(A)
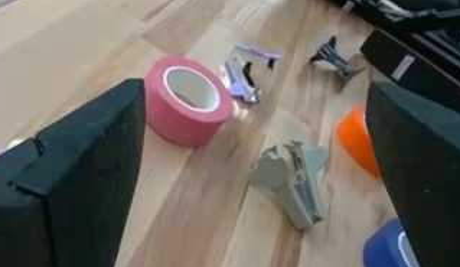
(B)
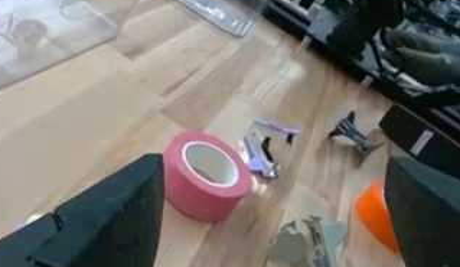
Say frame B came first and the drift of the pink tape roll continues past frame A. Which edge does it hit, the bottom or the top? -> the top
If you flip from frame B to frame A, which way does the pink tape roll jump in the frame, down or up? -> up
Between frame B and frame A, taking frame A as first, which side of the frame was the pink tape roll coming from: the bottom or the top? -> the top
